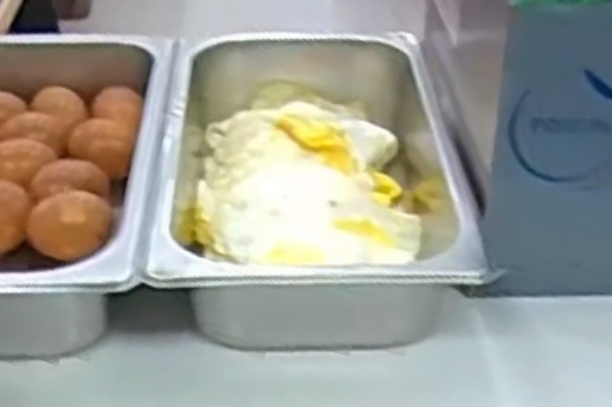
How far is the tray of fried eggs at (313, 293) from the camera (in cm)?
67.7
